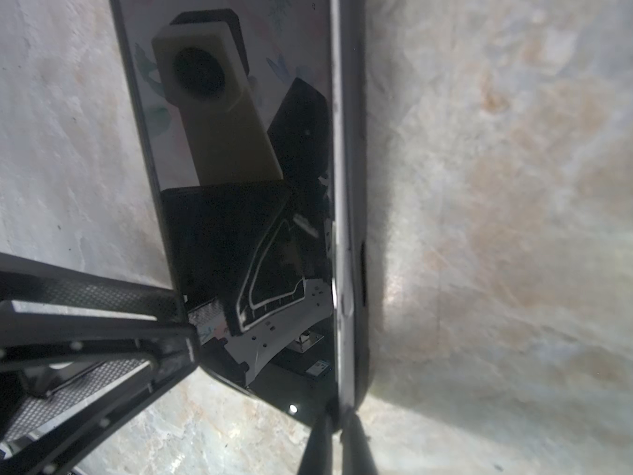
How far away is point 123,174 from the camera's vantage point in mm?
129

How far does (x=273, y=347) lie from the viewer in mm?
101

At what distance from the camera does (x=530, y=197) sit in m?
0.065

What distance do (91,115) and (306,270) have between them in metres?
0.103

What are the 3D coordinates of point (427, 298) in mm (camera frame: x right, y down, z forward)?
(30, 16, 83)

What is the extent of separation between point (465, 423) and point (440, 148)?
0.074 metres

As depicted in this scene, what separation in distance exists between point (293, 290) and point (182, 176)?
48 millimetres

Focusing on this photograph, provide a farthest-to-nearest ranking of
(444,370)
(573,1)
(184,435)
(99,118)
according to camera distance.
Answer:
(184,435), (99,118), (444,370), (573,1)

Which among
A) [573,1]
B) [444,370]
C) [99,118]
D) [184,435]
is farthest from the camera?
[184,435]

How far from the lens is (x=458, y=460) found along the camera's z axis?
0.093 meters

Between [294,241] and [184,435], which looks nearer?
[294,241]

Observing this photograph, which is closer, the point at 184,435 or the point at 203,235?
the point at 203,235

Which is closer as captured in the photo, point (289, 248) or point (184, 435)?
point (289, 248)

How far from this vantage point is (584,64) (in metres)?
0.055

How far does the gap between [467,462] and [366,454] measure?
0.043m

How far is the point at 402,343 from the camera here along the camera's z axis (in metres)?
0.091

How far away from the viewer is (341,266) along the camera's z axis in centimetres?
8.2

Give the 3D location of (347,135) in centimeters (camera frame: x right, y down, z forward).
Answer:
(0.7, -2.2, 7.5)

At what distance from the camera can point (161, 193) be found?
0.347ft

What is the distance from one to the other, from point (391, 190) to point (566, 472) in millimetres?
85

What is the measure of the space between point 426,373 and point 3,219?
0.245 m

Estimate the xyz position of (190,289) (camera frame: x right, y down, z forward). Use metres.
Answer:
(-0.044, 0.017, 0.113)

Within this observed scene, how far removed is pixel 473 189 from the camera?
0.230ft
